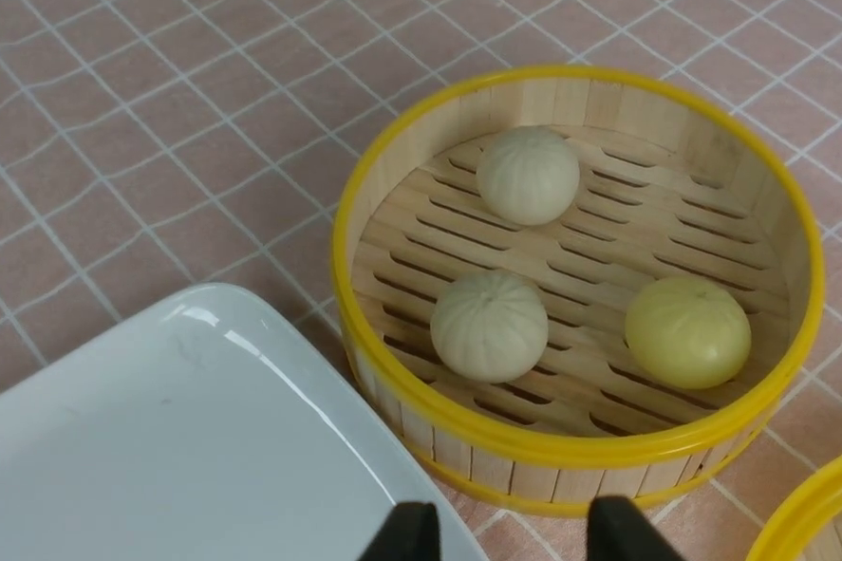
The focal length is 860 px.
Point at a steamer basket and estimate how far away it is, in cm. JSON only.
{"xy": [555, 438], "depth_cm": 33.9}
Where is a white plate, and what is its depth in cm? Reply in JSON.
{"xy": [129, 521], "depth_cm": 38.2}
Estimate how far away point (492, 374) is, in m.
0.373
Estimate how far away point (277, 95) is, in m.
0.543
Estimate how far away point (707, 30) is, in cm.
58.3
